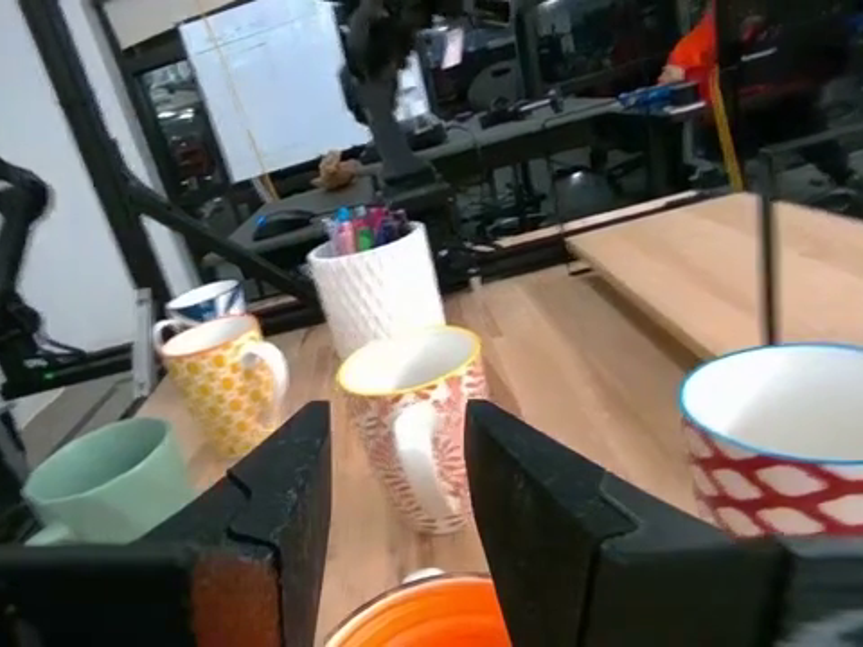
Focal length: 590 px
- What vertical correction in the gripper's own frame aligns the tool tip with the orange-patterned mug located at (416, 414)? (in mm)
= 93 down
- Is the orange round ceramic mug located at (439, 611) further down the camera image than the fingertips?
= yes
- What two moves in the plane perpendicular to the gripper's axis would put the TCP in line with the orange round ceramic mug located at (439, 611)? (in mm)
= 18 right and 93 down
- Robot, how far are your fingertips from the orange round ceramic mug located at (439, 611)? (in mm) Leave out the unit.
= 105
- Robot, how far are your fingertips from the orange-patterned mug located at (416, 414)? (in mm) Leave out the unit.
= 197
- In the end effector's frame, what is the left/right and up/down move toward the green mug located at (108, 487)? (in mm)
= 143 left and 138 down
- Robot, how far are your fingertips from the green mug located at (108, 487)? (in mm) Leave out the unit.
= 261
